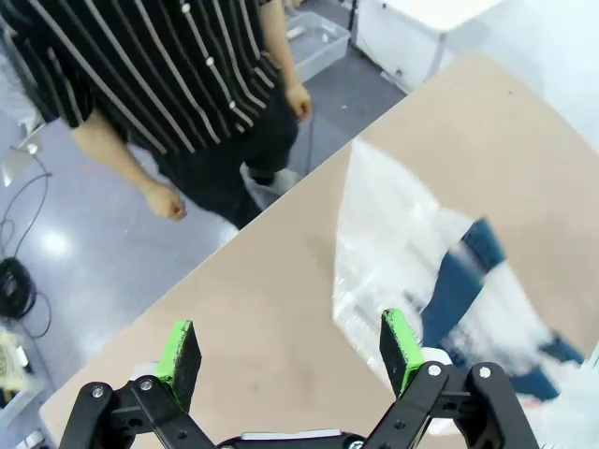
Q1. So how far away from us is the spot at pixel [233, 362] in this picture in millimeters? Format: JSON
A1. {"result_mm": 448}

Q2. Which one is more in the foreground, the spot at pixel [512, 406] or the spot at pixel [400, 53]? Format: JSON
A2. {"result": "spot at pixel [512, 406]"}

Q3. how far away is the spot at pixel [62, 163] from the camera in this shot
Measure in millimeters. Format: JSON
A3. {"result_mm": 1717}

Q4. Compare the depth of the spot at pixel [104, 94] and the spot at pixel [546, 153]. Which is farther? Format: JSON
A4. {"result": "spot at pixel [546, 153]"}

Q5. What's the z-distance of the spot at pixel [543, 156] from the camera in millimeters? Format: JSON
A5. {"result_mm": 547}

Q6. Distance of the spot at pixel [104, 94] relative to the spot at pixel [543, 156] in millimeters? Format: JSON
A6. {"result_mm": 811}

